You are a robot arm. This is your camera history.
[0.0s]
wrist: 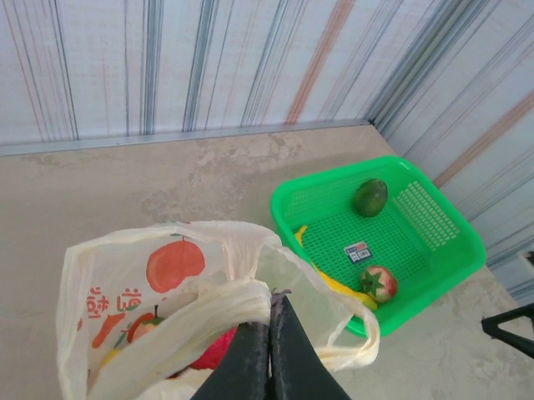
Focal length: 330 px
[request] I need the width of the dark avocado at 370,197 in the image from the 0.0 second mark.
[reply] 3.2 inches wide.
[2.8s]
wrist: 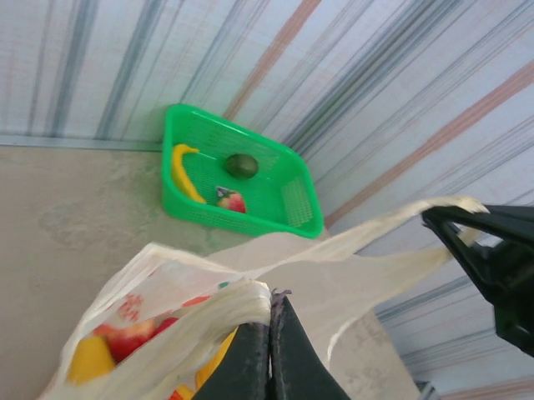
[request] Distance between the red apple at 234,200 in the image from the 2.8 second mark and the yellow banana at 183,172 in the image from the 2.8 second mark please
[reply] Roughly 4.6 inches in a straight line.
